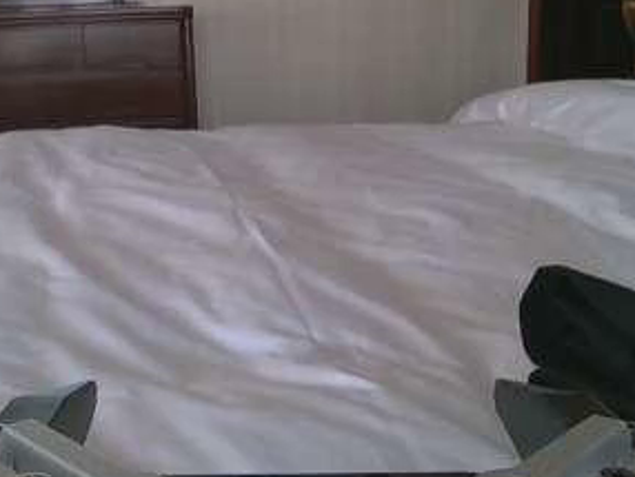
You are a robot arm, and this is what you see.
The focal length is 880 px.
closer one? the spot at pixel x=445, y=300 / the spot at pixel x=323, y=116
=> spot at pixel x=445, y=300
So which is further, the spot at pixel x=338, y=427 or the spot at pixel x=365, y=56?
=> spot at pixel x=365, y=56
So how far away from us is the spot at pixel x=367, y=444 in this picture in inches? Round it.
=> 19
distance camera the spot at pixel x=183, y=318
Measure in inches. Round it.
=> 28
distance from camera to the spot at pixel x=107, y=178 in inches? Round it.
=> 48
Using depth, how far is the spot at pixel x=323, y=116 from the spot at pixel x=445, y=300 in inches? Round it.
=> 125
